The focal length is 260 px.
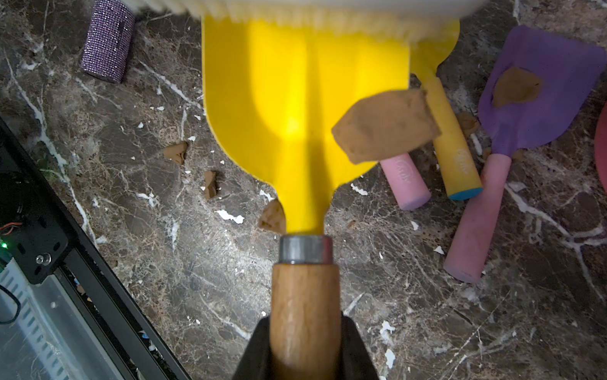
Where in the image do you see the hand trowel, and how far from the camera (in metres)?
[295, 104], 0.089 metres

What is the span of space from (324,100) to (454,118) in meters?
0.178

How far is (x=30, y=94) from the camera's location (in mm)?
332

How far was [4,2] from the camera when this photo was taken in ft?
1.156

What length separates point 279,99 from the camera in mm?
90

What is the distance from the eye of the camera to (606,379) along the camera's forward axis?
209mm

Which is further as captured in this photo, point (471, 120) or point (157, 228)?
point (157, 228)

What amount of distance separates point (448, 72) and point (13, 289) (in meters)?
0.535

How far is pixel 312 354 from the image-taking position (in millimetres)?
69

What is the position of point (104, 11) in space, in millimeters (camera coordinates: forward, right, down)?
(274, -217, -181)

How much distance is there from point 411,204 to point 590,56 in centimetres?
17.9

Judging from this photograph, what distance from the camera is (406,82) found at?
0.269 feet

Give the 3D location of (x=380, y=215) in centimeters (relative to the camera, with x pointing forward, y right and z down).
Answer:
(24.4, 7.2, 2.2)

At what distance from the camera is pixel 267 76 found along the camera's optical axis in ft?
0.290

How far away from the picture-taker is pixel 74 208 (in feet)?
1.009

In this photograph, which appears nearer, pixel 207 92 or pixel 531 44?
pixel 207 92

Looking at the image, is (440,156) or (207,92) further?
(440,156)

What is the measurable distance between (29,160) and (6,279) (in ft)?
0.450
